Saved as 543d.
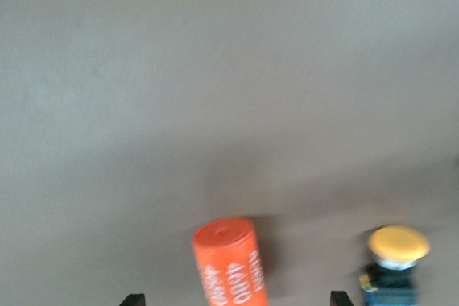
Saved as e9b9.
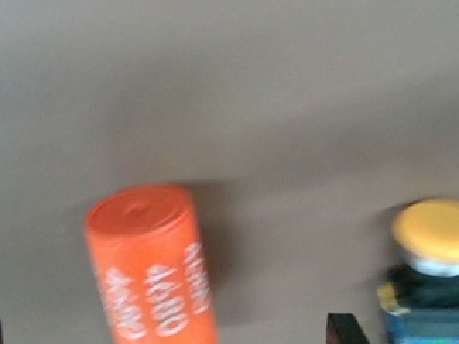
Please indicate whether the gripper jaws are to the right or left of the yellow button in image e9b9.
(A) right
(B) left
(B)
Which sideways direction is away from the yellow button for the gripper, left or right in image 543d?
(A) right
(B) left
(B)
